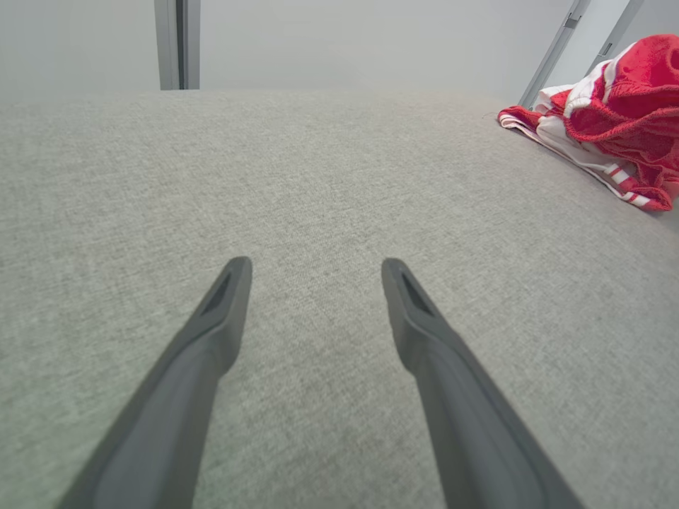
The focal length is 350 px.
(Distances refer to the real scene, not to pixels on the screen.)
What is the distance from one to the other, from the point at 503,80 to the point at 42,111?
3.495 ft

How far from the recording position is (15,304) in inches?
4.11

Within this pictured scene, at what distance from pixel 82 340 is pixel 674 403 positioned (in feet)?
0.76

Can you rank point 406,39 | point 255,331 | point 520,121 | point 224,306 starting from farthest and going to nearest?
point 406,39 → point 520,121 → point 255,331 → point 224,306

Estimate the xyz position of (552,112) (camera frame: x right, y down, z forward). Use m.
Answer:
(0.212, -0.142, 0.346)

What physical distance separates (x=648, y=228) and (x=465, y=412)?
0.30 metres

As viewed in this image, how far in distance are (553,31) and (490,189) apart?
100.0cm

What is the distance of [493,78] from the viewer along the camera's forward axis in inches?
36.57

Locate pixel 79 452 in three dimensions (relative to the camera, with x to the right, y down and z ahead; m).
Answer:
(-0.065, 0.049, 0.083)

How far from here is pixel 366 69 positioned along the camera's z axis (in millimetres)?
721

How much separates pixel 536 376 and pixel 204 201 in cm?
15.9

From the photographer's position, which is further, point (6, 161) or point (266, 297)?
point (6, 161)

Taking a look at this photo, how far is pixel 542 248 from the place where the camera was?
0.663ft

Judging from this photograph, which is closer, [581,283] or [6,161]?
[6,161]

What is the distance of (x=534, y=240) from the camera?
205 mm

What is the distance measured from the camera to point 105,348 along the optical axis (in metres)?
0.10

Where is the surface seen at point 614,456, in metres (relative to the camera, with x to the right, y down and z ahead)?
(0.098, 0.072, 0.124)

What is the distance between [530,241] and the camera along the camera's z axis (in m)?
0.20

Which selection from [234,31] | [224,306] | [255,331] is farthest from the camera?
[234,31]

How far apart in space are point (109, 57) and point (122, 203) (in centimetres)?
46.9

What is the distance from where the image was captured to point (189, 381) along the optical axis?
0.07 meters

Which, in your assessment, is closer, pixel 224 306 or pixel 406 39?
pixel 224 306

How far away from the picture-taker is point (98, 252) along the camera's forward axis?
0.13 metres
